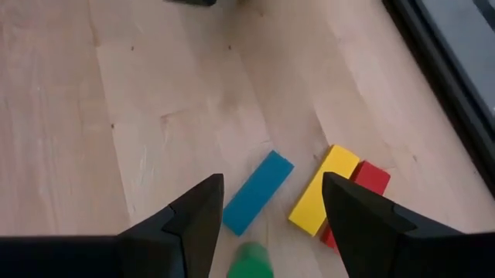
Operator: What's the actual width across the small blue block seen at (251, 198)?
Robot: 0.023 m
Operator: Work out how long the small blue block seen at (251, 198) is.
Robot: 0.071 m
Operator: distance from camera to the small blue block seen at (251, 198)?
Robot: 0.201 m
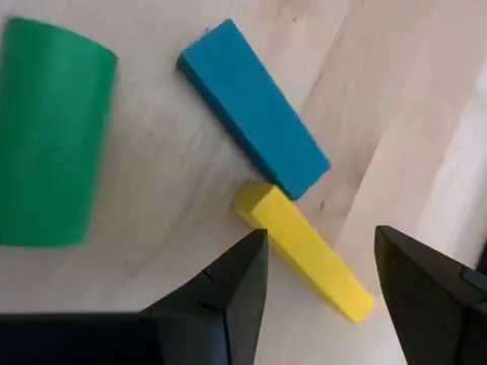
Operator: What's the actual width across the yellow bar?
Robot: 0.016 m
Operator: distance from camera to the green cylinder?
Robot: 0.089 m
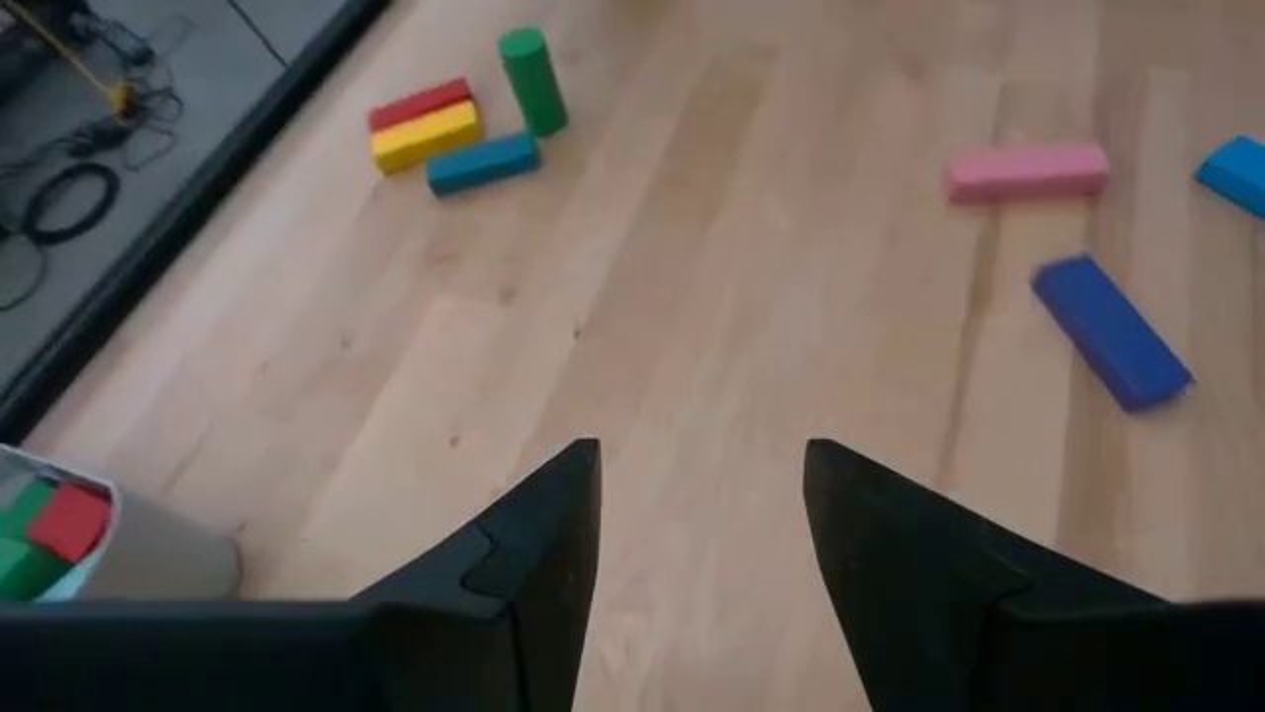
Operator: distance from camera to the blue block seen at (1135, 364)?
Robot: 0.272 m
